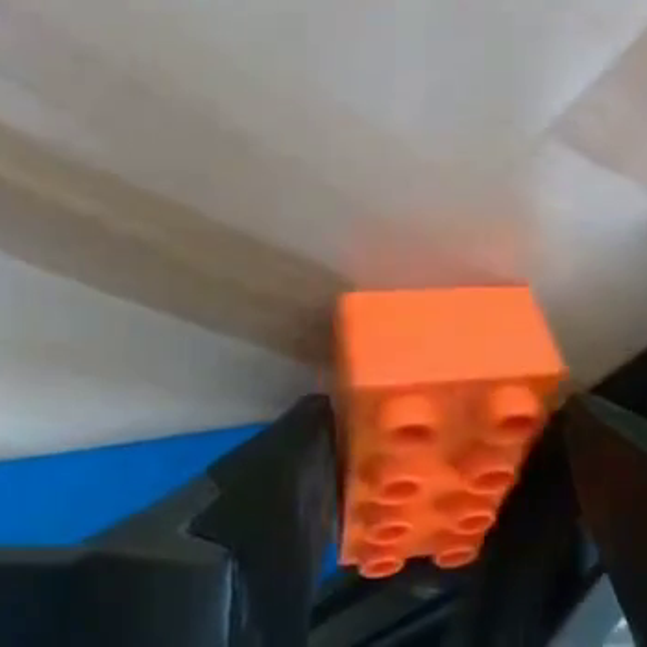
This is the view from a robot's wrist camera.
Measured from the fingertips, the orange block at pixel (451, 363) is 0.9 in away.
